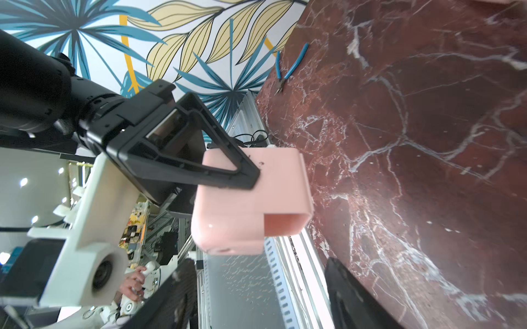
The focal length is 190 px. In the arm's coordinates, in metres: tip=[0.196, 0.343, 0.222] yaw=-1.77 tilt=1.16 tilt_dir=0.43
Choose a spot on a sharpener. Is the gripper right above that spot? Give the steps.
Sharpener: at (250, 205)
Going straight down, the gripper lands at: (408, 253)
Offset right in the picture ≈ -0.013 m
Offset up in the picture ≈ 0.031 m
Picture right, in the arm's axes = (cos(yaw), sin(yaw)) = (cos(-1.77), sin(-1.77)) = (-0.198, -0.980)
Picture up, in the arm's axes = (-sin(yaw), cos(yaw)) = (0.980, -0.198)
Move = offset right · picture right + offset up · picture up = -0.013 · (-0.198, -0.980) + 0.031 · (0.980, -0.198) = (0.033, 0.007) m
New position = tip + move = (0.196, 0.343) + (0.033, 0.007) = (0.229, 0.350) m
Distance to move = √(0.033² + 0.007²) = 0.034 m
Lined up (within 0.02 m)? 0.034 ≥ 0.02, so no
